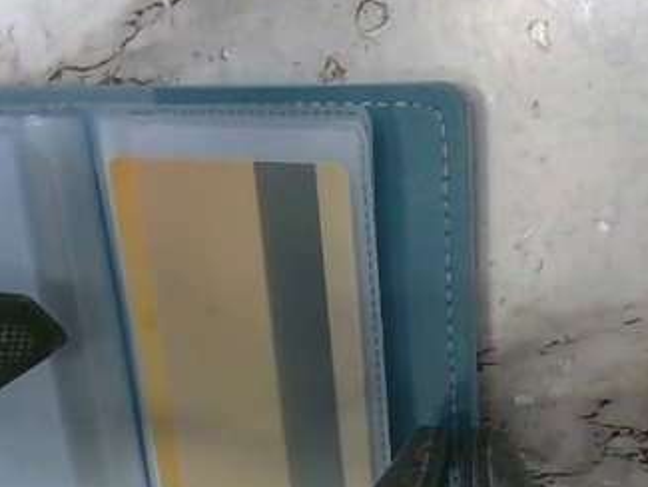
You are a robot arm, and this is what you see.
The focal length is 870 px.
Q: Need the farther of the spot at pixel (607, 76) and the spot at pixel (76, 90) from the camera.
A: the spot at pixel (76, 90)
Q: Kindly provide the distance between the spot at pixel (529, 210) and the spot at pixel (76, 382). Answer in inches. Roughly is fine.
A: ~4 in
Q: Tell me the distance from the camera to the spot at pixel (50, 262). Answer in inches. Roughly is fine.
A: ~7 in
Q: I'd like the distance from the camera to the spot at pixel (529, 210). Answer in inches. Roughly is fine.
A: ~5 in
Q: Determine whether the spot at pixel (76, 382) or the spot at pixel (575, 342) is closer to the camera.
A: the spot at pixel (575, 342)
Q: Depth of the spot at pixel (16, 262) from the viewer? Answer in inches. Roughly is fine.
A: ~7 in
